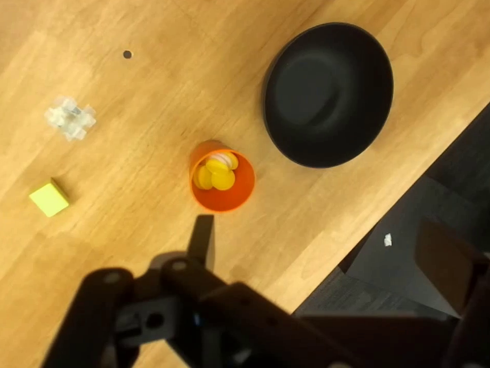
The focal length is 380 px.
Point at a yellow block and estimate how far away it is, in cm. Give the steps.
Pixel: (49, 199)
Edges: (40, 187), (59, 212)
Size in the image = √((59 − 40)² + (212 − 187)²) = 31 px
Real size ≈ 3.6 cm
Depth = focal length × real size ÷ size in the image = 380 × 3.6 ÷ 31 = 44.1 cm
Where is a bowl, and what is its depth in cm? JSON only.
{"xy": [324, 95], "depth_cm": 51.2}
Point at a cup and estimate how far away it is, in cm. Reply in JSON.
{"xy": [241, 193], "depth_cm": 45.6}
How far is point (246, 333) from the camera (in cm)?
8.2
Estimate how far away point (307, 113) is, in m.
0.51
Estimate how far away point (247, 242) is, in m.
0.56
